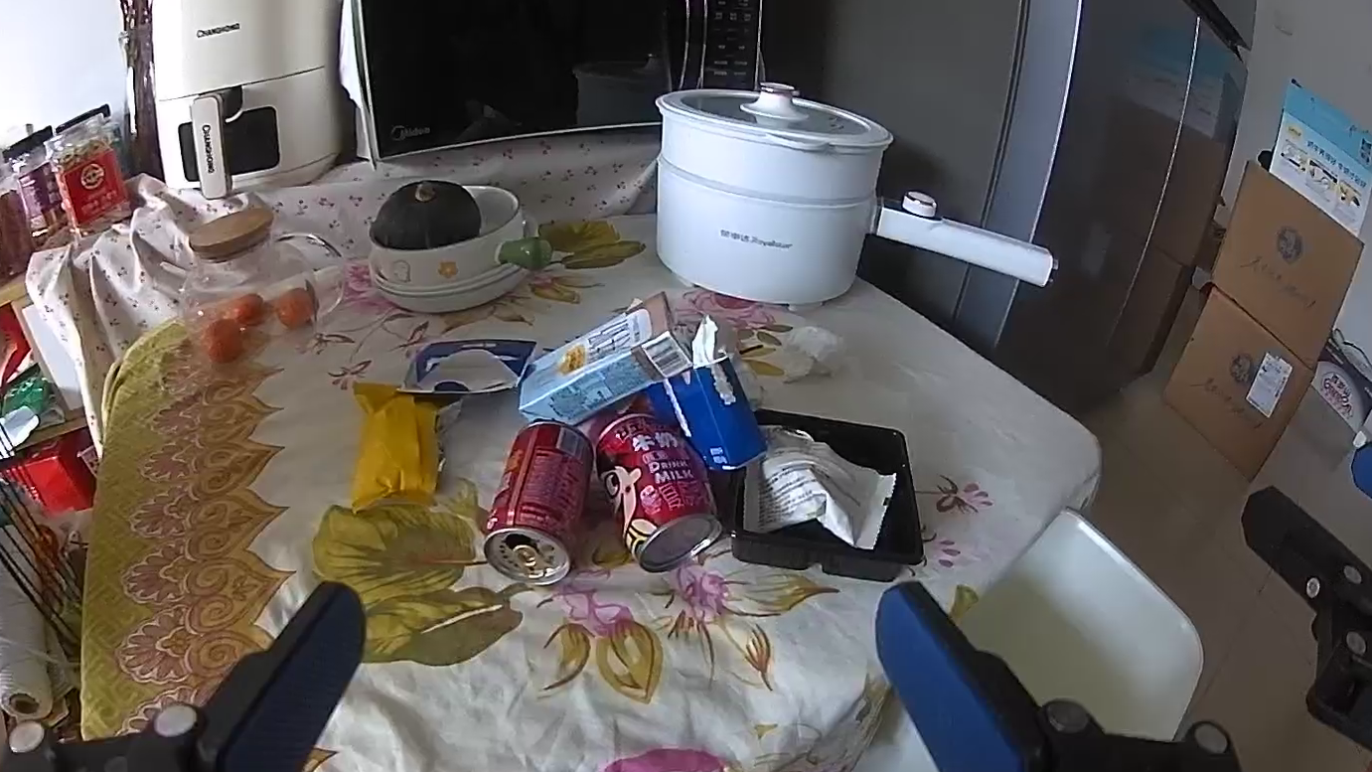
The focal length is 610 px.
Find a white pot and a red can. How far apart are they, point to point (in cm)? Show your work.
White pot: pixel (769, 206), depth ~ 50.0 cm
Red can: pixel (532, 529), depth ~ 30.8 cm
Offset in the image plane ~ 29.9 cm
Depth offset = 50.0 - 30.8 = 19.2 cm
Straight-line distance = sqrt(offset in the image plane**2 + depth offset**2) = sqrt(29.9**2 + 19.2**2) = 35.5 cm
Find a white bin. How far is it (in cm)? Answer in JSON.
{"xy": [1078, 618], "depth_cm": 42.9}
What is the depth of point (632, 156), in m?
0.710
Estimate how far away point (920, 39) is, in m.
0.573
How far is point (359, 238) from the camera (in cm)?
63.3
